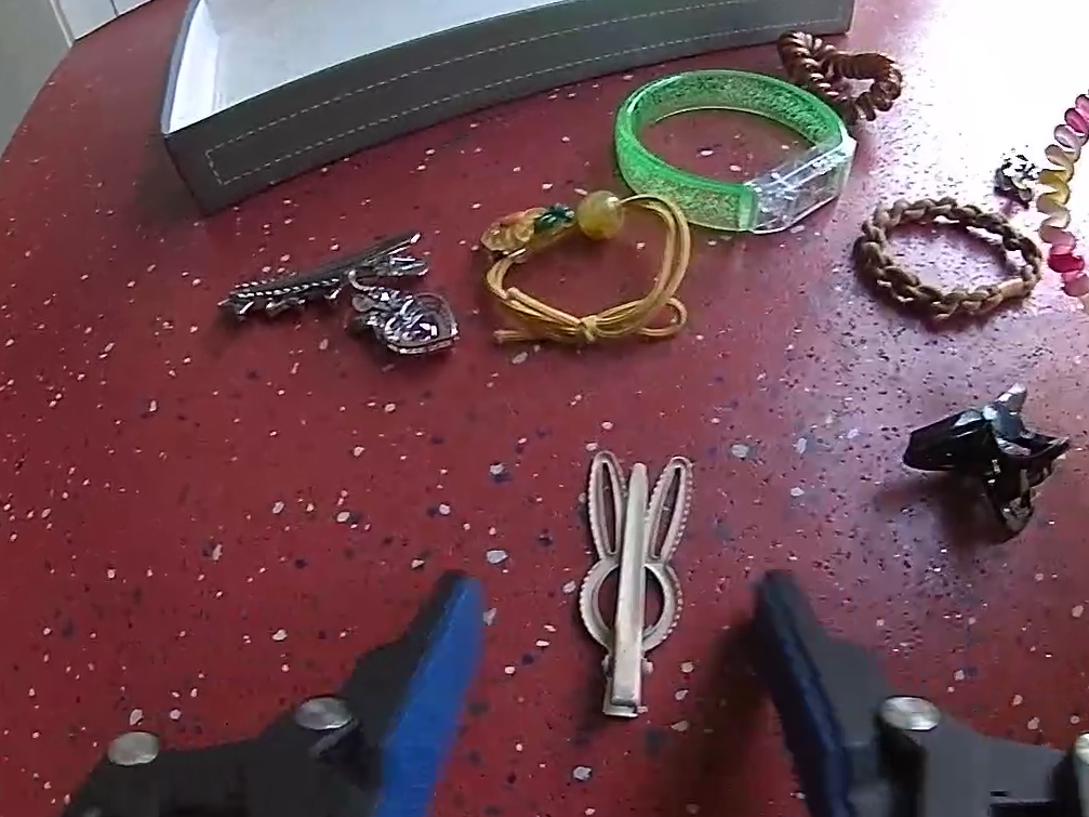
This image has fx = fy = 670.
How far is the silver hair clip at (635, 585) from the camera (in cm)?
13.4
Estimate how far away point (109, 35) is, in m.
0.35
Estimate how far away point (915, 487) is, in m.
0.14
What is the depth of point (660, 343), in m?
0.17
